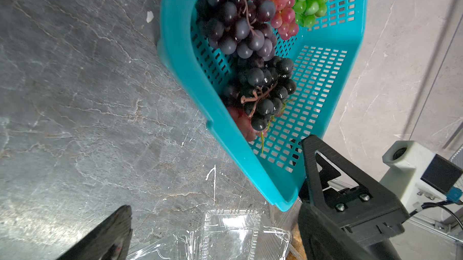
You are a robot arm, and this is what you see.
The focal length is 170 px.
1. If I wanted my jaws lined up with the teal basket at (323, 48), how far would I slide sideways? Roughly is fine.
For the fingers to line up with the teal basket, the hand should shift 20cm to the right.
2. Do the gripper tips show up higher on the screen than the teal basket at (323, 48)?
No.
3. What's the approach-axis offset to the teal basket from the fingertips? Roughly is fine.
The forward offset of the teal basket from the gripper's fingertips along the tool axis is 28cm.
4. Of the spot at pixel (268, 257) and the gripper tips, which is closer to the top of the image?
The gripper tips are closer to the top edge than the spot at pixel (268, 257).
